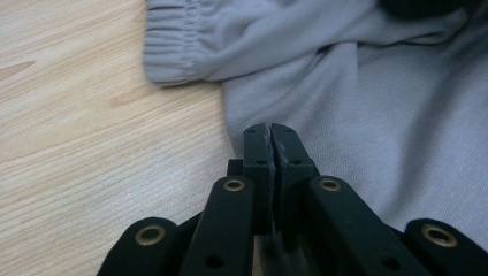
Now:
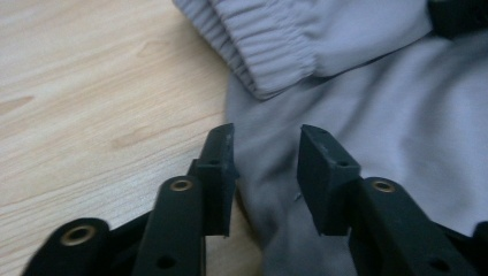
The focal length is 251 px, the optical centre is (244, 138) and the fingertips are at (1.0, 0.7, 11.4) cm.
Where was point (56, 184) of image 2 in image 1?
[59, 139]
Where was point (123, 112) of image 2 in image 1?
[121, 73]
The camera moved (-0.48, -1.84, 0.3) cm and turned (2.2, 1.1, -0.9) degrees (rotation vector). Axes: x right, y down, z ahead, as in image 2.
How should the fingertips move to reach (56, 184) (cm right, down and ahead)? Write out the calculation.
Same point in image 1: (59, 139)
Lens distortion: small
With the camera's turn undone = (59, 139) rotated by (-2.2, -1.1, 0.9) degrees = (51, 146)
Parallax in y = 146 - 184 = -38 px
Pixels from centre = 146 - 138 = 8 px
Depth = (focal length * move down - pixels from centre * move ahead) / parallax = (251 * (-1.84) - 8 * 0.3) / (-38) = (-461.84 - 2.4) / (-38) = -464.24 / (-38) = 12.2 cm
Right of the camera = (x - centre x) * depth / focal length = (56 - 244) * 12.2 / 251 = -9.1 cm
Down from the camera = (y - centre y) * depth / focal length = (184 - 138) * 12.2 / 251 = 2.2 cm
From the fingertips = (right, down, depth) - fingertips = (-9.1, 2.2, 12.2) - (1.0, 0.7, 11.4) = (-10.1, 1.5, 0.8) cm
Between the fingers? no
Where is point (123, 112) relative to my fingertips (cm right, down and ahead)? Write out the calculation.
Same point in image 1: (121, 73)
Lens distortion: small
With the camera's turn undone = (121, 73) rotated by (-2.2, -1.1, 0.9) degrees = (117, 81)
Parallax in y = 81 - 112 = -31 px
Pixels from centre = 81 - 138 = -57 px
Depth = (focal length * move down - pixels from centre * move ahead) / parallax = (251 * (-1.84) - (-57) * 0.3) / (-31) = (-461.84 - (-17.1)) / (-31) = -444.74 / (-31) = 14.3 cm
Right of the camera = (x - centre x) * depth / focal length = (123 - 244) * 14.3 / 251 = -6.9 cm
Down from the camera = (y - centre y) * depth / focal length = (112 - 138) * 14.3 / 251 = -1.5 cm
From the fingertips = (right, down, depth) - fingertips = (-6.9, -1.5, 14.3) - (1.0, 0.7, 11.4) = (-7.9, -2.2, 2.9) cm
Between the fingers? no
